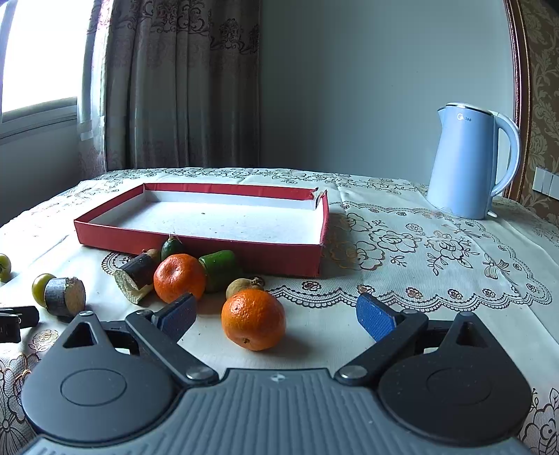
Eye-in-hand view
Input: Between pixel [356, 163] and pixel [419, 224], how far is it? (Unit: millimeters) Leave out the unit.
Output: 799
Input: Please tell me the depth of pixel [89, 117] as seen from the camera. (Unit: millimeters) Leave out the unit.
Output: 656
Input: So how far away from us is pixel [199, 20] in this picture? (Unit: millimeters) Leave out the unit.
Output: 754
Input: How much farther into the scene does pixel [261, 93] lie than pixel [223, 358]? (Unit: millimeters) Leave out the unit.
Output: 1083
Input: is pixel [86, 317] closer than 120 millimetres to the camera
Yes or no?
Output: yes
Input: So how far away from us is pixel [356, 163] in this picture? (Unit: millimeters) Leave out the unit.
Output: 1112
